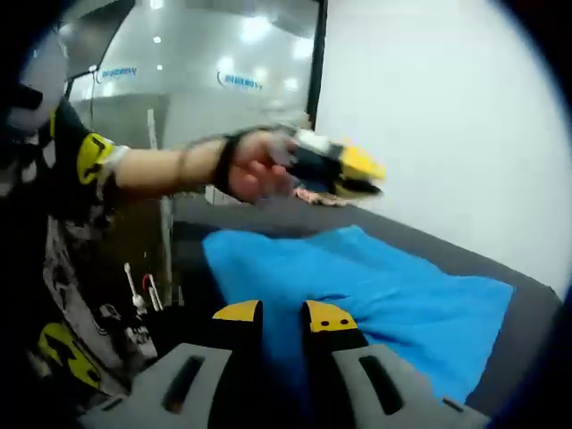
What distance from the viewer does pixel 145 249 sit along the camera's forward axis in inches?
30.69

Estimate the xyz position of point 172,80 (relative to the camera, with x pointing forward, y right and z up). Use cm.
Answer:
(58.4, -51.7, 61.1)

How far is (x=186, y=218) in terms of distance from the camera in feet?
1.151

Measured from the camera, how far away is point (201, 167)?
8.93 inches

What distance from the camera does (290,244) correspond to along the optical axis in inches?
9.40

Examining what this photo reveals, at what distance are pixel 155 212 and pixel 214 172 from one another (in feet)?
2.538

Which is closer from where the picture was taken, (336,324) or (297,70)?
(336,324)

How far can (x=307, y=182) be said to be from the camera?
231 mm

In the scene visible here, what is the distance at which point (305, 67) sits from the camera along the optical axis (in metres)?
0.883

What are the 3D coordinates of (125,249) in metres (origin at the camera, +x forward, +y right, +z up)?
(0.699, -0.819, -0.183)

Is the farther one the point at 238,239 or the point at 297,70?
the point at 297,70

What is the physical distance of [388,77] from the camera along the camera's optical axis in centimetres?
56.0

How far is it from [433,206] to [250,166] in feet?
2.012

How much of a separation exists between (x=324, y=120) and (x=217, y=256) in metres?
0.972

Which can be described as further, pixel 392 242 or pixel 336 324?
pixel 392 242

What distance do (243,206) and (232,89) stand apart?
0.640m

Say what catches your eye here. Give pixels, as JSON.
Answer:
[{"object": "pink rag", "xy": [313, 195]}]

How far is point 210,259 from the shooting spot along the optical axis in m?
0.194
